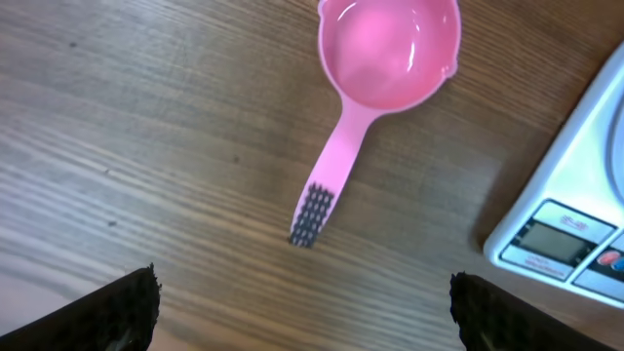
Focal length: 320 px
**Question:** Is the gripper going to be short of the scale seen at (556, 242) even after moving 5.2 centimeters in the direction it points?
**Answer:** Yep.

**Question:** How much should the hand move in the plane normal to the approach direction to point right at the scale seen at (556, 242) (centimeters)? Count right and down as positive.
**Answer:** 17.8, 7.1

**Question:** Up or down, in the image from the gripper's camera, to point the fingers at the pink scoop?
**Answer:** up

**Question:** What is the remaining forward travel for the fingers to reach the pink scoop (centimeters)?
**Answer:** 13.3

